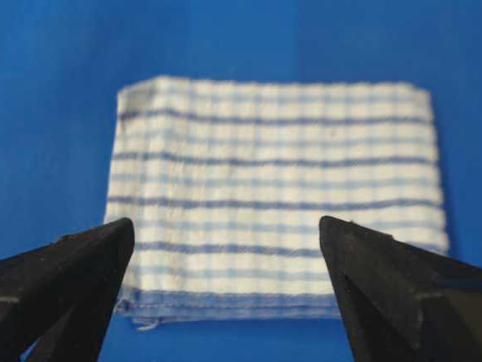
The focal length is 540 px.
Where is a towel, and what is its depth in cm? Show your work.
Pixel: (227, 170)
Edges: (107, 205), (439, 185)
Apparent size = √((439 - 107)² + (205 - 185)²) = 333 px
Actual size ≈ 18.6 cm
Depth = focal length × actual size / apparent size = 540 × 18.6 / 333 = 30.2 cm
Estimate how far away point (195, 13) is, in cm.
37.2
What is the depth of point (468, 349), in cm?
7.5
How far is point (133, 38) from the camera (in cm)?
36.3
